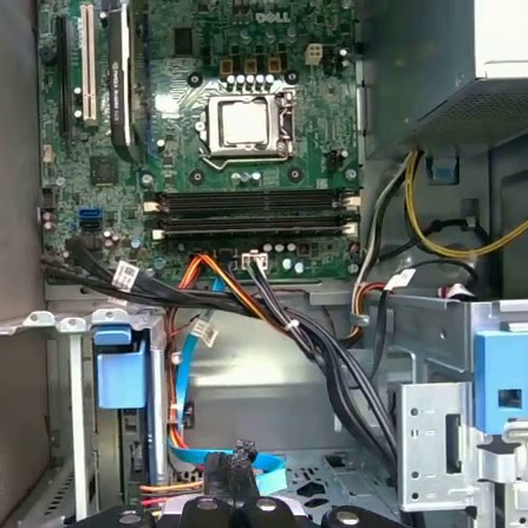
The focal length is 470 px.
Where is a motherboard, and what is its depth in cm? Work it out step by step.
Pixel: (197, 118)
Edges: (41, 140), (357, 140)
Size in pixels = 357 - 41 = 316 px
Actual size ≈ 24.4 cm
Depth = focal length · actual size / size in pixels = 470 · 24.4 / 316 = 36.3 cm
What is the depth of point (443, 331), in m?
0.25
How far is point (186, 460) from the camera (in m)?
0.27
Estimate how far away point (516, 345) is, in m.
0.21
